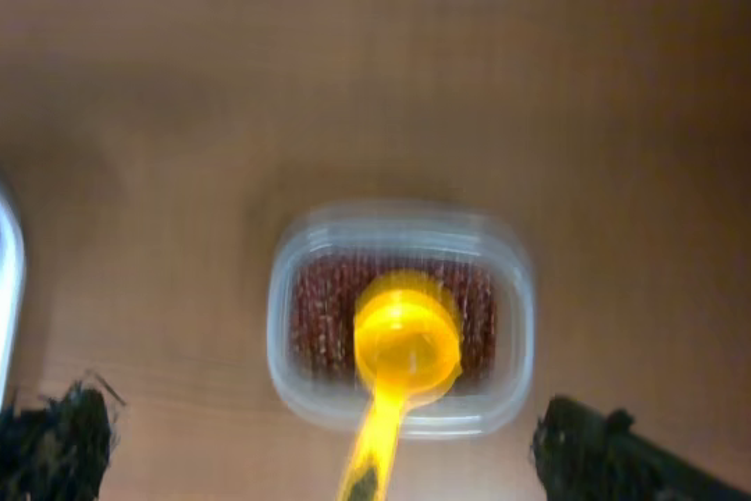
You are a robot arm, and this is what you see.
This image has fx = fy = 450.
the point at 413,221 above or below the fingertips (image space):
above
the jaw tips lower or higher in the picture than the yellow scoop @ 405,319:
lower
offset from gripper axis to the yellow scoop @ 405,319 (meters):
0.046 to the right / 0.084 down
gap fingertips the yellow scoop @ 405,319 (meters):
0.191
